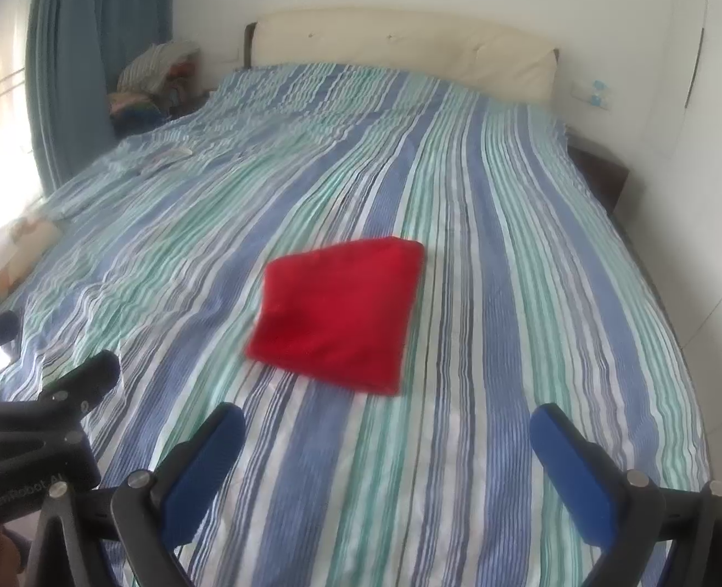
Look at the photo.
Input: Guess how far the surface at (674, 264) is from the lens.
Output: approximately 99.2 centimetres
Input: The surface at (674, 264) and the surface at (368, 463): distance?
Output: approximately 155.3 centimetres
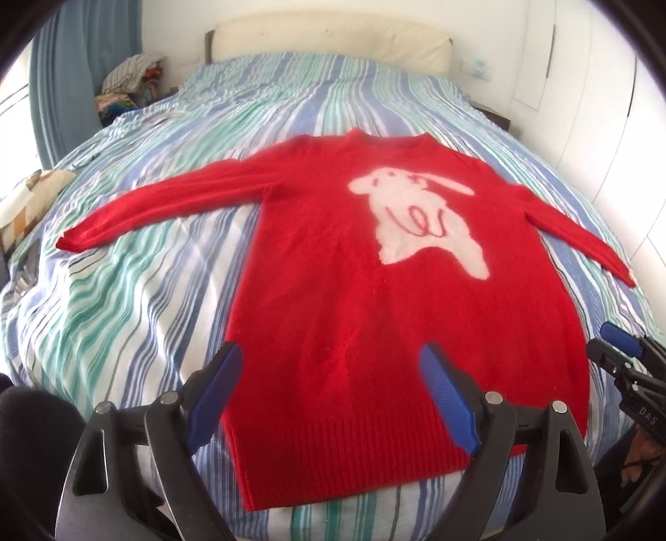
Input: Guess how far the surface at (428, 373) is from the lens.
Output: approximately 10.2 centimetres
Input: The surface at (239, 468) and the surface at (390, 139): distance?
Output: approximately 50.3 centimetres
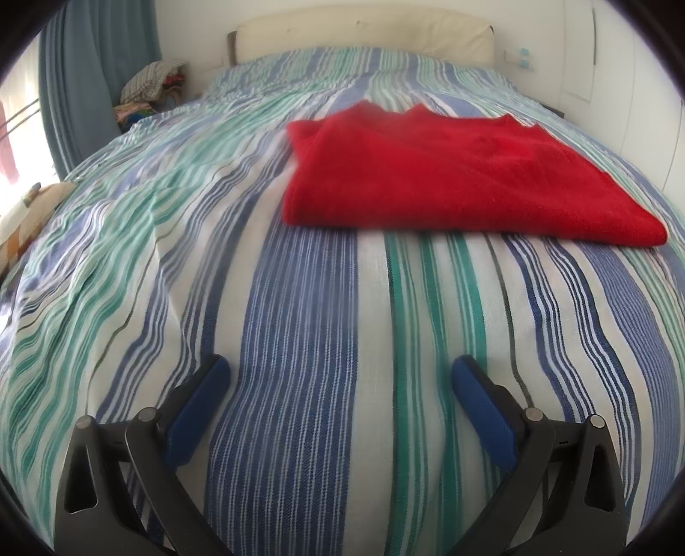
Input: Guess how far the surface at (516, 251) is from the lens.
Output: approximately 11.9 centimetres
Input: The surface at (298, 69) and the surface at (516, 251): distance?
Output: approximately 143.1 centimetres
